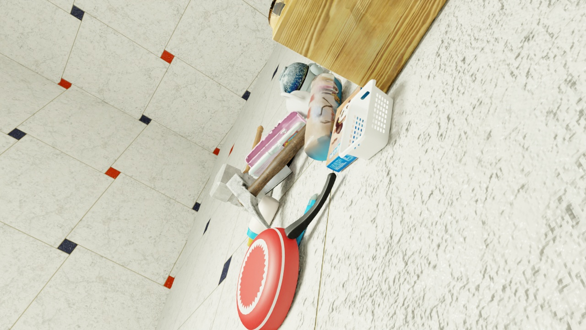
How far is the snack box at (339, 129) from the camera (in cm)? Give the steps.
Edges: (356, 89), (339, 172)
Actual span parallel to the image plane ~ 16.1 cm
Span in pixels = sqrt((356 - 339)**2 + (172 - 89)**2) = 85 px
Focal length ~ 420 px
Distance from the camera = focal length * actual span / span in pixels = 420 * 16.1 / 85 = 79.6 cm
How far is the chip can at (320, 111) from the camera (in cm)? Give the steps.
Edges: (327, 73), (316, 160)
Actual span parallel to the image plane ~ 19.4 cm
Span in pixels = sqrt((327 - 316)**2 + (160 - 73)**2) = 88 px
Distance from the camera = focal length * actual span / span in pixels = 420 * 19.4 / 88 = 92.6 cm
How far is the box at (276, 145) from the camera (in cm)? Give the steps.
Edges: (300, 114), (248, 172)
Actual span parallel to the image plane ~ 20.8 cm
Span in pixels = sqrt((300 - 248)**2 + (172 - 114)**2) = 78 px
Distance from the camera = focal length * actual span / span in pixels = 420 * 20.8 / 78 = 112.0 cm
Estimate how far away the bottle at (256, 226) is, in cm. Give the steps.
Edges: (272, 197), (248, 246)
Actual span parallel to the image plane ~ 14.3 cm
Span in pixels = sqrt((272 - 248)**2 + (246 - 197)**2) = 55 px
Distance from the camera = focal length * actual span / span in pixels = 420 * 14.3 / 55 = 109.2 cm
